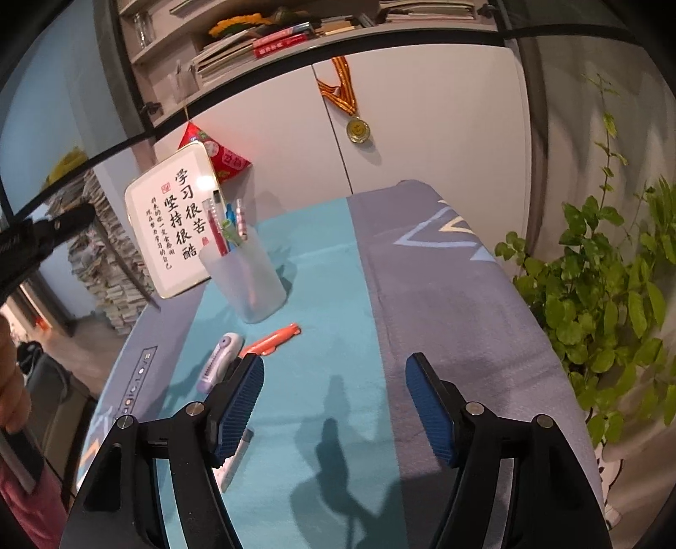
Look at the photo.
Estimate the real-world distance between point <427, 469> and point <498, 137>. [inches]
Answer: I get 28.7 in.
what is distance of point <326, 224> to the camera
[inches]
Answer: About 17.0 in from the camera.
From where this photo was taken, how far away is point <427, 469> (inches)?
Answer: About 5.3 in from the camera.
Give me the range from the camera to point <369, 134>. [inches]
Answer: It's roughly 20.6 in from the lens.
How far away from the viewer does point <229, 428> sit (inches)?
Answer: Maybe 2.8 in.
